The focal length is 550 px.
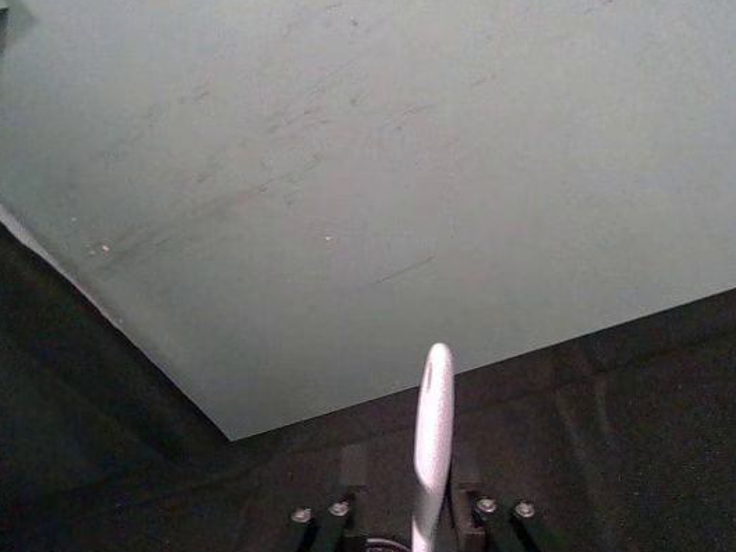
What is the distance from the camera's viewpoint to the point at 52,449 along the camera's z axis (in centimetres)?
85.6

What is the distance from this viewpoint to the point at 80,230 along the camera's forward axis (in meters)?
0.82

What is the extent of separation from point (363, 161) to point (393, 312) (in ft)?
0.78

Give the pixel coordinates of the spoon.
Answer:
(434, 430)

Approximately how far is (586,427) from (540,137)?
0.39m

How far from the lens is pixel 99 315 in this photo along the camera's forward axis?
874mm

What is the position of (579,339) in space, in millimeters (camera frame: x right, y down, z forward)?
(150, 45, 390)

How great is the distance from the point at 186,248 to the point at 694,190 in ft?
2.20

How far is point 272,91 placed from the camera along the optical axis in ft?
2.12

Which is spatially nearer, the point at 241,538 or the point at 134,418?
the point at 241,538

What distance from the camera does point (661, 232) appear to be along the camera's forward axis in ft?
2.17

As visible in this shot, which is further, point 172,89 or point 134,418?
point 134,418

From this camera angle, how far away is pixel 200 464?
53.9cm

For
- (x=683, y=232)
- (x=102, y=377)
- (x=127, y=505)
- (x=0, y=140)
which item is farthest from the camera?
(x=102, y=377)

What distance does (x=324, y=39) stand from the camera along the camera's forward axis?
1.981ft

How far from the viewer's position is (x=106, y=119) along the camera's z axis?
70.5cm

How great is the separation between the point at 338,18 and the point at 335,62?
46mm

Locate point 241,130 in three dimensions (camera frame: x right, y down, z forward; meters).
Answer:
(-0.158, -0.182, 0.682)
